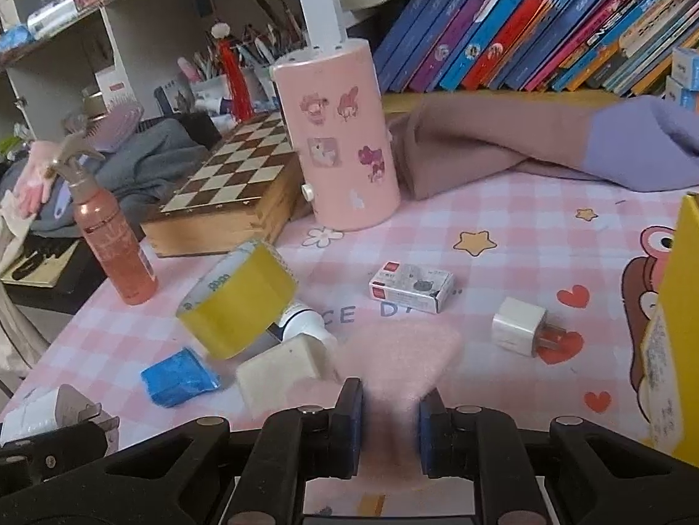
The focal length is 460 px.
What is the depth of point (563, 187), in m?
0.421
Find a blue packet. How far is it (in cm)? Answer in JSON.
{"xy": [180, 379], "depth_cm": 29.1}
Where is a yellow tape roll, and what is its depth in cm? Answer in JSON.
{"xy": [241, 301], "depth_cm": 28.6}
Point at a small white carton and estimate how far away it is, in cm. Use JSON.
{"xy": [411, 286], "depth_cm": 32.8}
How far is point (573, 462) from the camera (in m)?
0.073
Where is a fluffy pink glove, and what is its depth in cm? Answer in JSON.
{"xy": [402, 357], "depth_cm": 13.3}
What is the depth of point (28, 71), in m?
0.721
